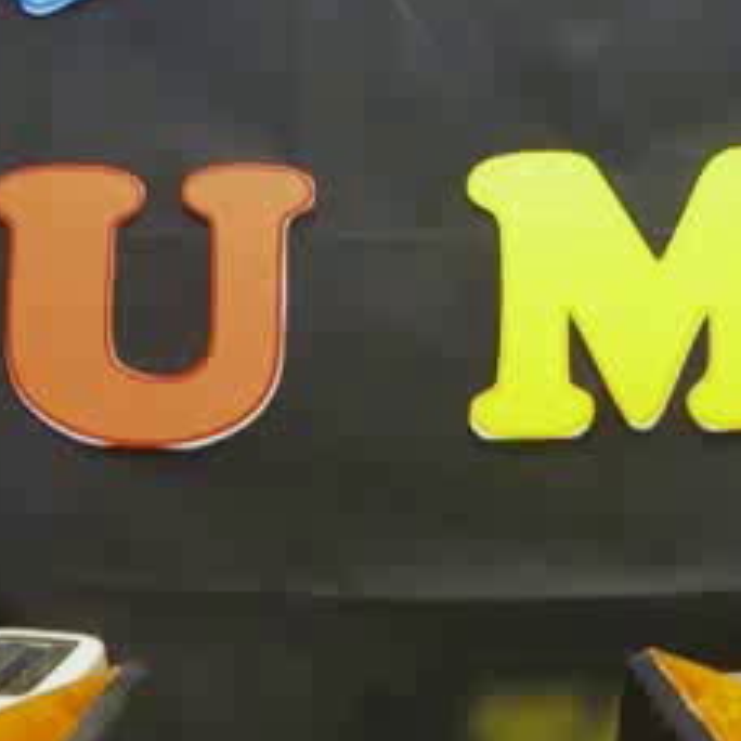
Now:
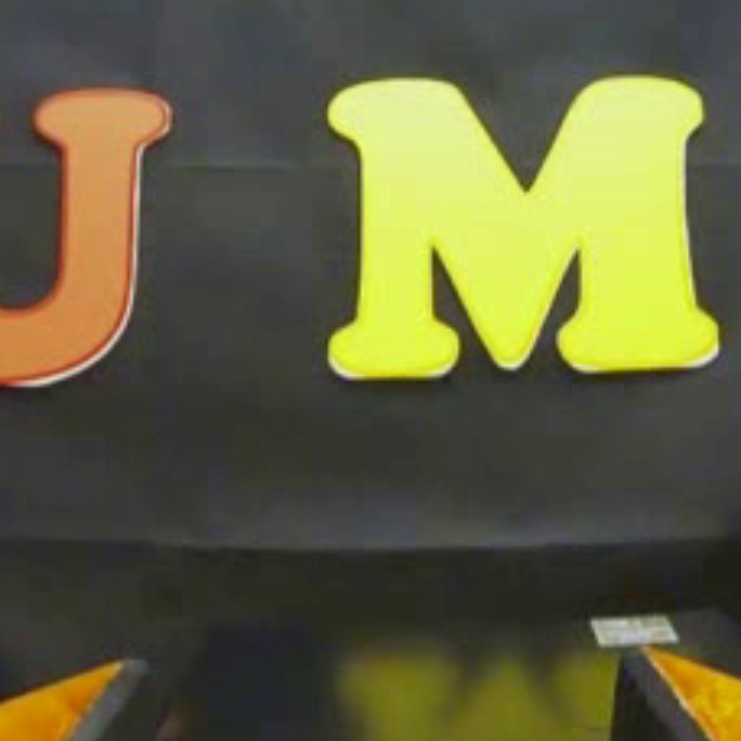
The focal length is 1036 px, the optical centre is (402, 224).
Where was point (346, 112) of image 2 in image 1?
[484, 183]
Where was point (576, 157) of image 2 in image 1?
[706, 224]
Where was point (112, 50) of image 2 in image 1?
[254, 123]
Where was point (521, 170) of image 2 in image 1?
[653, 238]
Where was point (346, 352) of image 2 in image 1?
[486, 414]
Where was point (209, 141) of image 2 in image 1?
[353, 213]
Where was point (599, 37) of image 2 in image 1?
[727, 105]
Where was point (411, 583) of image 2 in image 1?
[548, 633]
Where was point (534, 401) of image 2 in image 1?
[666, 459]
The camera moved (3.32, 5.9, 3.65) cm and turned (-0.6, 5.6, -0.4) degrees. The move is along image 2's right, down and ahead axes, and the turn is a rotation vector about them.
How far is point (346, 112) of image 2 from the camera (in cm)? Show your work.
Match in image 1: (484, 183)
Lens distortion: too large to triangulate
Depth by eye ≈ 87.9 cm
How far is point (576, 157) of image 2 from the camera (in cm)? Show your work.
Match in image 1: (706, 224)
Lens distortion: too large to triangulate
Depth by eye ≈ 87.9 cm
